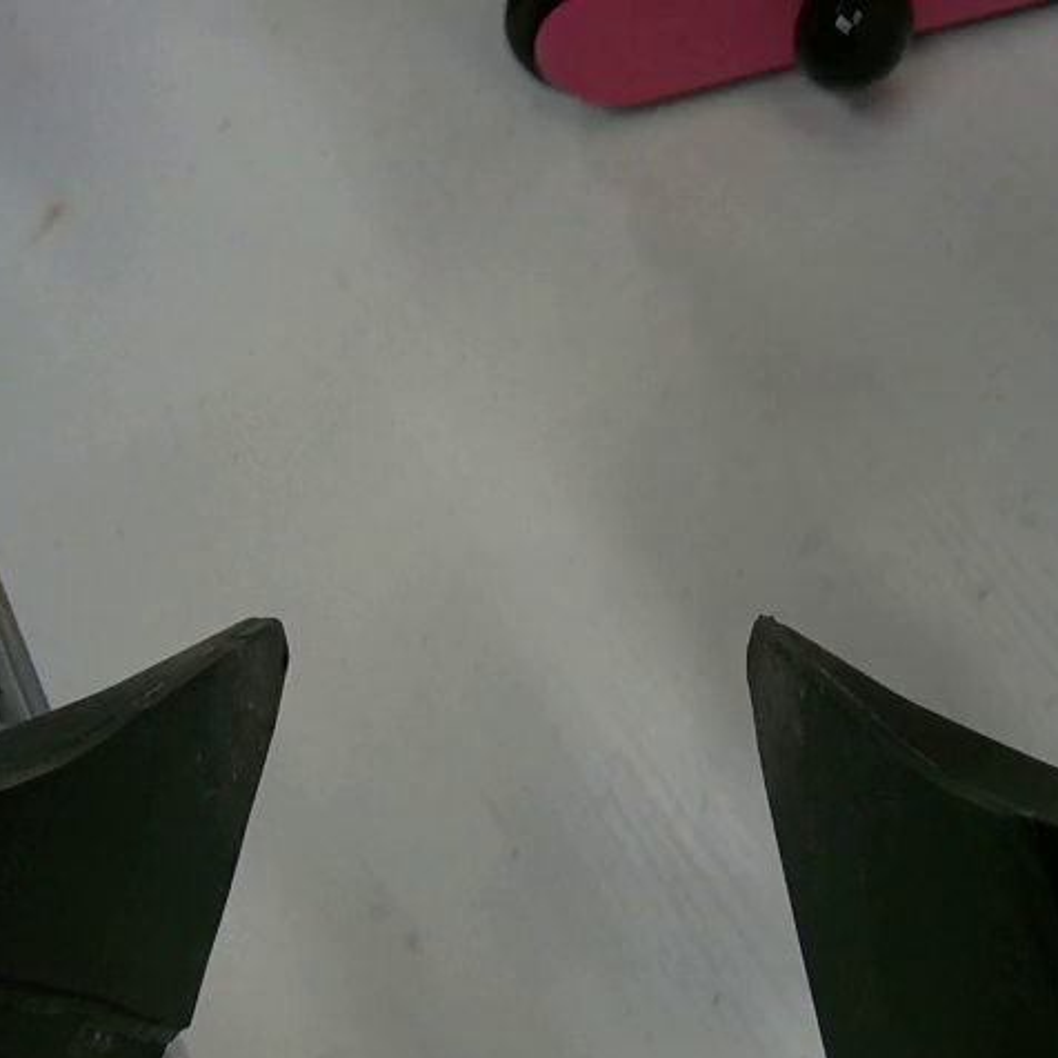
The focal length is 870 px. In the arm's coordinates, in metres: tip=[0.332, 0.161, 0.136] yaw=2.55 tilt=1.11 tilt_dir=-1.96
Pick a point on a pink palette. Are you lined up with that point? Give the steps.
Pink palette: pixel (619, 54)
Where the gripper would land, going straight down: (683, 669)
Offset right in the picture ≈ -0.007 m
Offset up in the picture ≈ 0.181 m
Picture right, in the arm's axes = (cos(yaw), sin(yaw)) = (cos(2.55), sin(2.55)) = (-0.830, 0.558)
Picture up, in the arm's axes = (-sin(yaw), cos(yaw)) = (-0.558, -0.830)
Move = offset right · picture right + offset up · picture up = -0.007 · (-0.830, 0.558) + 0.181 · (-0.558, -0.830) = (-0.095, -0.154) m
Goal = tip + move = (0.332, 0.161) + (-0.095, -0.154) = (0.237, 0.007) m
Length of the move = √((-0.095)² + (-0.154)²) = 0.181 m
Lined up (within 0.02 m)? 0.181 ≥ 0.02, so no
